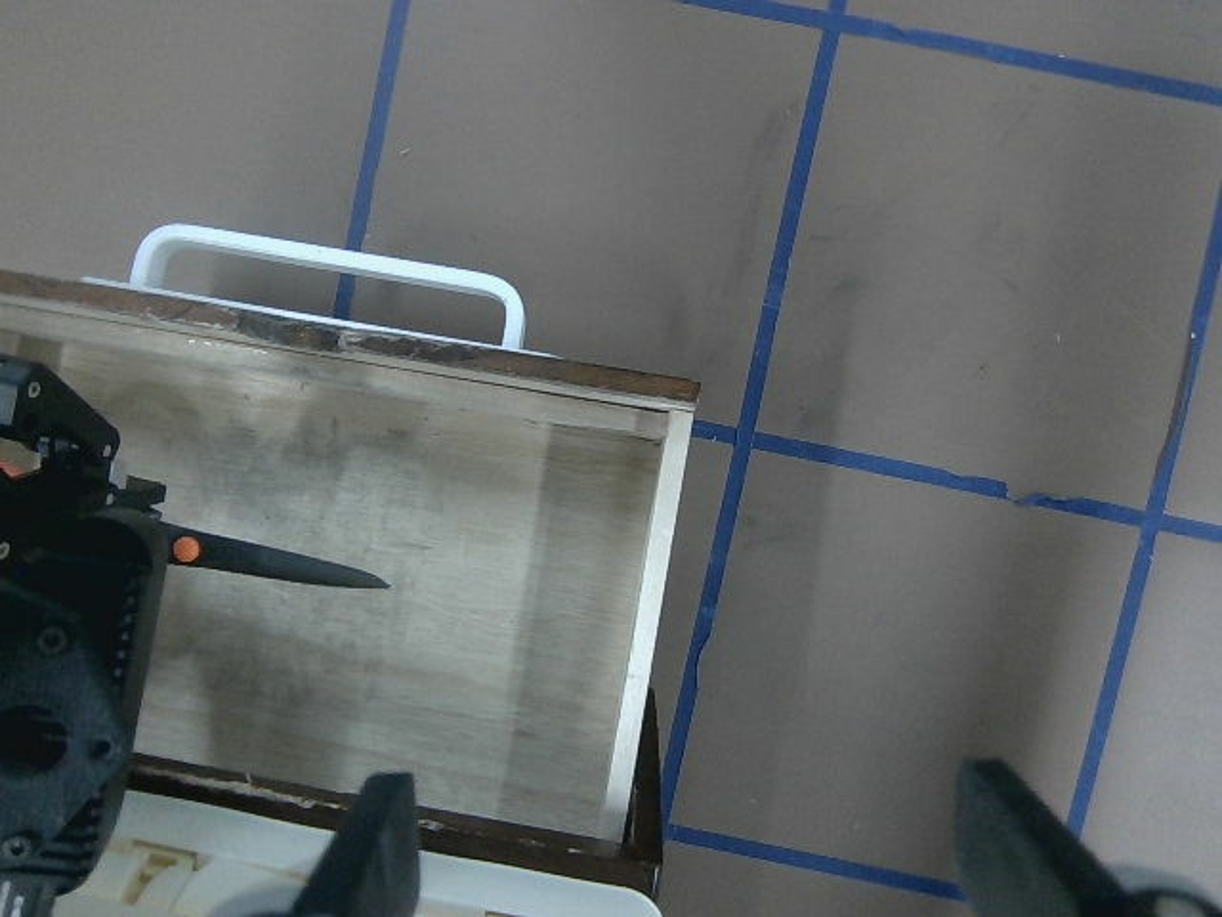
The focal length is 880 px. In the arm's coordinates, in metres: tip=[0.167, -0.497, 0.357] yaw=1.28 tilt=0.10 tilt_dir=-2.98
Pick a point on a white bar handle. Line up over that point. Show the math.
White bar handle: at (163, 243)
Spot straight below the gripper: (668, 599)
Offset right in the image ~ -0.214 m
Offset up in the image ~ 0.155 m
Image right, in the arm's axes = (cos(yaw), sin(yaw)) = (cos(1.28), sin(1.28)) = (0.287, 0.958)
Image up, in the arm's axes = (-sin(yaw), cos(yaw)) = (-0.958, 0.287)
Move = offset right * image right + offset up * image up = -0.214 * (0.287, 0.958) + 0.155 * (-0.958, 0.287) = (-0.210, -0.161) m
Target = tip + move = (0.167, -0.497) + (-0.210, -0.161) = (-0.043, -0.658) m
Distance to move = sqrt((-0.210)**2 + (-0.161)**2) = 0.265 m
Lined up to begin with (within 0.02 m)? 0.265 >= 0.02, so no
